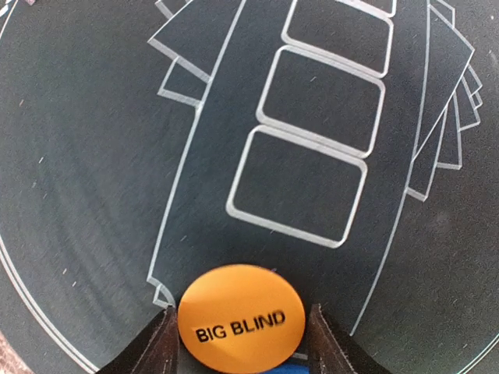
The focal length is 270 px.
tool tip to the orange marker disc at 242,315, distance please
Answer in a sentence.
Measured from the fingertips, the orange marker disc at 242,315 is 0.8 cm away.
